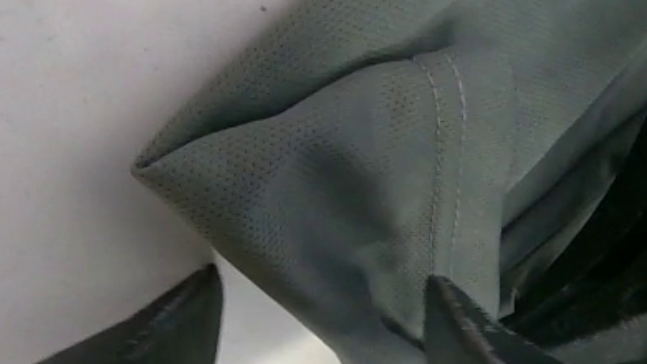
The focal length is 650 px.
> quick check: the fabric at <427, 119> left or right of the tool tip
right
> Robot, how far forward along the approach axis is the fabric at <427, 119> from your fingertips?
roughly 2.8 cm
